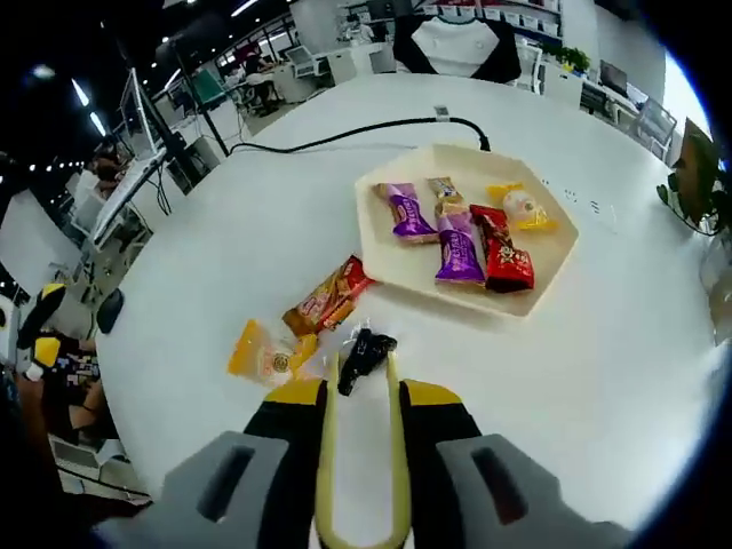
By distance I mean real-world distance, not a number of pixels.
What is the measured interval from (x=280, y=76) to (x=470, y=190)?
4051 millimetres

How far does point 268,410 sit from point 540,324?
193mm

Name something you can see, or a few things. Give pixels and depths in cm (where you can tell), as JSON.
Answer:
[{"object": "orange-red packet", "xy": [329, 296], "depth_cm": 19.0}, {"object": "white table", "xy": [641, 378]}, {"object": "yellow packet", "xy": [261, 353], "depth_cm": 17.0}, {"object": "tray", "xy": [550, 259], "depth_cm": 15.9}, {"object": "small black-wrapped candy", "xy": [364, 349], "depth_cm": 15.8}]

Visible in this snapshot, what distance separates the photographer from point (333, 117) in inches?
17.50

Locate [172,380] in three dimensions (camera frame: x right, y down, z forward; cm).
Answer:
(-20.9, 11.8, 18.2)

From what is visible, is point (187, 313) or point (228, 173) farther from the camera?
point (228, 173)

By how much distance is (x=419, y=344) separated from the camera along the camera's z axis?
0.166m

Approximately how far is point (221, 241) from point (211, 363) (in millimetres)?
165

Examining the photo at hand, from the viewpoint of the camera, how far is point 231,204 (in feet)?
1.080

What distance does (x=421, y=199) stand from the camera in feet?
0.768

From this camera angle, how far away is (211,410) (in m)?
0.161

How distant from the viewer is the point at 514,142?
11.25 inches

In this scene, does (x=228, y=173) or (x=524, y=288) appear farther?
(x=228, y=173)

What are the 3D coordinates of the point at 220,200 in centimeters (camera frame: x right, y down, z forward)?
(-24.4, -12.3, 34.8)

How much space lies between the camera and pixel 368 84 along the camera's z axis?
59.5 centimetres

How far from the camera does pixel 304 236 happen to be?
0.818 ft

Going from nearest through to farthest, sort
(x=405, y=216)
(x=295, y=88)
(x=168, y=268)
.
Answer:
(x=405, y=216), (x=168, y=268), (x=295, y=88)

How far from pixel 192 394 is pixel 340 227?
0.766 feet
